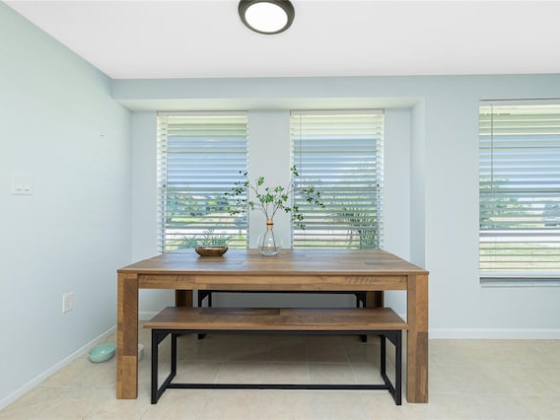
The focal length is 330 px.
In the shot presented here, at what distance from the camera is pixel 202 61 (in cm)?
260

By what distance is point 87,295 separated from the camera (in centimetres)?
263

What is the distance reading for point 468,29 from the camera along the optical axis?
2096 millimetres

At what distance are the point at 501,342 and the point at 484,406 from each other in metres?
1.18

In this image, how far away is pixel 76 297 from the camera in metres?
2.50

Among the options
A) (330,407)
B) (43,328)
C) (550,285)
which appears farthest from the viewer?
(550,285)

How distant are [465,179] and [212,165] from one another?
2.36 m

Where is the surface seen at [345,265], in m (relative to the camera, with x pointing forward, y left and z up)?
(2.01, -0.40, -0.34)

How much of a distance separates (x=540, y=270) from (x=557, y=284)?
0.52 feet

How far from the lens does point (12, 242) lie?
1.95m

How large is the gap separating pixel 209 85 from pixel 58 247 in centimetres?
174

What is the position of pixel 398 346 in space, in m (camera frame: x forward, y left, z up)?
(1.80, -0.66, -0.76)

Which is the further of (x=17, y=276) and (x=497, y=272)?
(x=497, y=272)

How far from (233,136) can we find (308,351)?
2.09m

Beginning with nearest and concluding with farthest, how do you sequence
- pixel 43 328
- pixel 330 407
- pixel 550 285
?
pixel 330 407
pixel 43 328
pixel 550 285

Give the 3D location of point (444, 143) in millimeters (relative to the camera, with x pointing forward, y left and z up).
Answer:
(2840, -1442, 585)

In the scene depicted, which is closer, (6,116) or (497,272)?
(6,116)

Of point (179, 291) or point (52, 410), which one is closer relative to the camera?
point (52, 410)

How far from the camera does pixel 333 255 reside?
95.1 inches

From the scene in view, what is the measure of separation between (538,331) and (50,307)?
3854mm

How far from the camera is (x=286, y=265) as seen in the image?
6.61 feet

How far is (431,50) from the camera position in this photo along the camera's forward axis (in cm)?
239

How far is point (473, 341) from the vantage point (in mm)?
2765
